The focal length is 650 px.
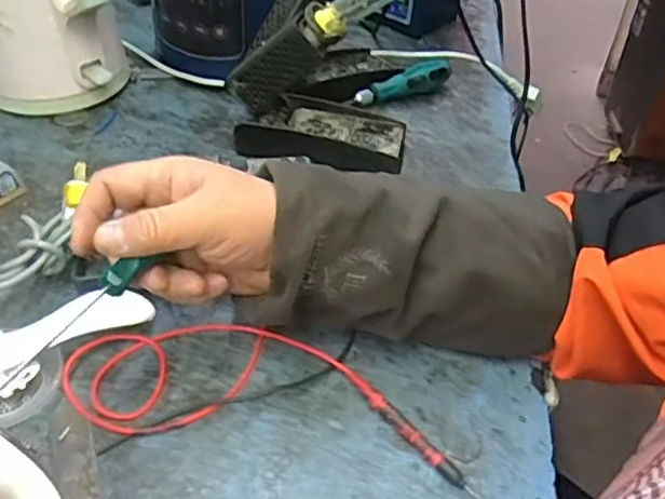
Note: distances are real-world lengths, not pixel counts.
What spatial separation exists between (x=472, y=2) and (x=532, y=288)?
0.668 meters

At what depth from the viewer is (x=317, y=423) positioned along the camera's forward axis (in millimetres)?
421

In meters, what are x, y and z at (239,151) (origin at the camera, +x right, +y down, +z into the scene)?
(-0.092, -0.096, 0.636)

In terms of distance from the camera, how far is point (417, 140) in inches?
26.52

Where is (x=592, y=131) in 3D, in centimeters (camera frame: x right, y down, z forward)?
(89.9, -40.9, 224.0)

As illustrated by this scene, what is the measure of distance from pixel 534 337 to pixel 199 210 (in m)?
0.238

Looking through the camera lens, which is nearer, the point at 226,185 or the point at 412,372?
the point at 226,185

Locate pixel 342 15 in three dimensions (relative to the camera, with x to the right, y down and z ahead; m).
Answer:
(0.009, -0.201, 0.556)

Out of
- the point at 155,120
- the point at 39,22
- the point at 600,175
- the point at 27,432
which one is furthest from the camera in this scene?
the point at 600,175

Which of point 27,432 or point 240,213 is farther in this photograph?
point 27,432

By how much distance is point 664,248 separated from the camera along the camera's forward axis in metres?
0.353

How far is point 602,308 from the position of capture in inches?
15.90

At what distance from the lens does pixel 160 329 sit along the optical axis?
473 millimetres

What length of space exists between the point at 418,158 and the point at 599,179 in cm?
165.0

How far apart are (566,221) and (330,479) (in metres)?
0.237

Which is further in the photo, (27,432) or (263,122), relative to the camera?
(263,122)

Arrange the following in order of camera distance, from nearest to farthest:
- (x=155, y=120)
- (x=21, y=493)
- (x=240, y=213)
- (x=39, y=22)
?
1. (x=21, y=493)
2. (x=240, y=213)
3. (x=39, y=22)
4. (x=155, y=120)

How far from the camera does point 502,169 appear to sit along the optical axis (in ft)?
2.092

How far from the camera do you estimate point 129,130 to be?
2.188 ft

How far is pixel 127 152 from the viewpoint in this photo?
0.638 metres

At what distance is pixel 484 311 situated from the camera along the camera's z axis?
0.425 m

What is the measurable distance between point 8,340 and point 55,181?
210 millimetres

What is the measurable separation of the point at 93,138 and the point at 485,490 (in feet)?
1.615
